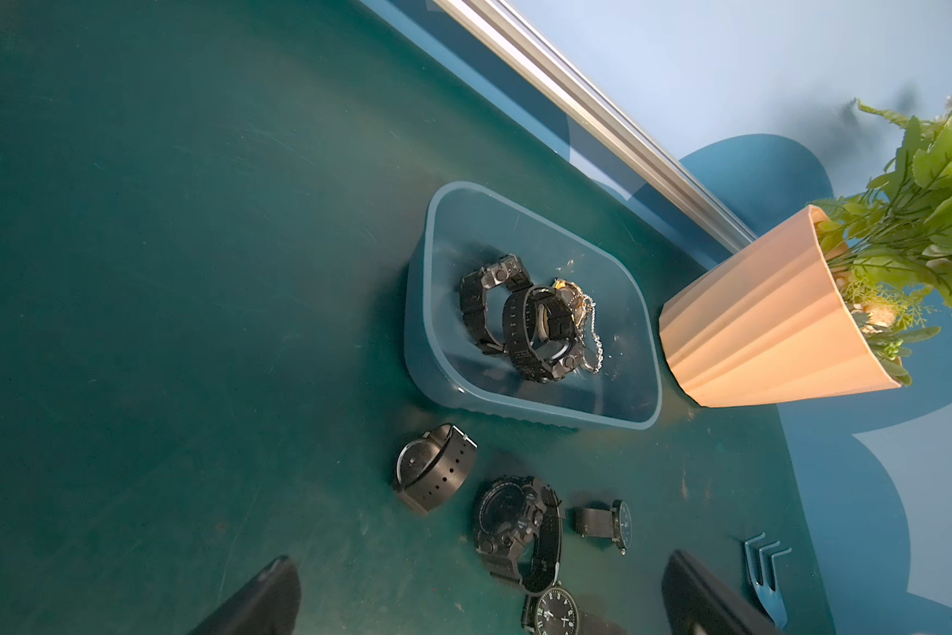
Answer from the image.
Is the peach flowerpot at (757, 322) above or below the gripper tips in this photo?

above

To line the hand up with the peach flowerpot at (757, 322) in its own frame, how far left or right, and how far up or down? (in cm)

28.5 to the right, 6.6 down

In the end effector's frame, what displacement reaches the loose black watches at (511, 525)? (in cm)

1.8 to the right, 11.7 down, 9.6 forward

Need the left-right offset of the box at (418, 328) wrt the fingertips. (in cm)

4.0 to the left

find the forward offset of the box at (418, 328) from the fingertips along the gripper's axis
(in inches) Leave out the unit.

5.6

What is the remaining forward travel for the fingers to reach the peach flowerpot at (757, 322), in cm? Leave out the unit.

28.2

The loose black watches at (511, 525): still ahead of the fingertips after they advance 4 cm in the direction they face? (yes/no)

yes

